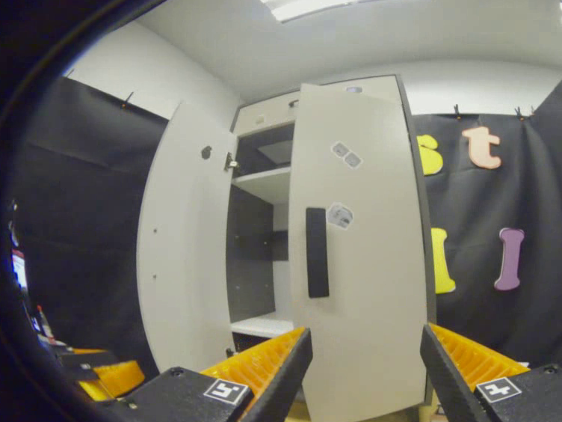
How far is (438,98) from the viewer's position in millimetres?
1068

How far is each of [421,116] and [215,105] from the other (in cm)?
159.3

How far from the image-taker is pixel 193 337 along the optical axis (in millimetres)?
458

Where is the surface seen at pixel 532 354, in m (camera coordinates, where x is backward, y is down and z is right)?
(-0.390, 0.694, 0.994)

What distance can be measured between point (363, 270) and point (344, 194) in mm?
159

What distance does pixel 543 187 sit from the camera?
57.4 cm

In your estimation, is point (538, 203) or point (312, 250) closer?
point (312, 250)

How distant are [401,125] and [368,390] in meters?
0.659

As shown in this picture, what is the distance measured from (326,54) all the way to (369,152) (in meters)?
1.833

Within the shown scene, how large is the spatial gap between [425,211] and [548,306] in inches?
35.05

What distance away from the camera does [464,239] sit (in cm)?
73.1

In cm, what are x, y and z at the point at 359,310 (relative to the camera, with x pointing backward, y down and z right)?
(-35.8, 19.3, 12.4)

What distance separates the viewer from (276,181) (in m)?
0.698

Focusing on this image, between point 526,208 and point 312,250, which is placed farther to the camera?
point 526,208

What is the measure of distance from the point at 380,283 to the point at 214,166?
52.1 cm

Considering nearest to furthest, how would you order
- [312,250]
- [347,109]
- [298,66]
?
[312,250], [347,109], [298,66]

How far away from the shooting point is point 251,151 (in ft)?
2.601

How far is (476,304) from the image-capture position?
0.628m

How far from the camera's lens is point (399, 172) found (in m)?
0.444

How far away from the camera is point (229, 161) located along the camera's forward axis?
680mm

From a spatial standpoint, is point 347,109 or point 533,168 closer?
point 347,109

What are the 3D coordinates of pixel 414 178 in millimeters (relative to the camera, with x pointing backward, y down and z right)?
(-434, -83, 268)

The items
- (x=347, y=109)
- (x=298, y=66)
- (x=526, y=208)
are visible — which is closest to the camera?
(x=347, y=109)
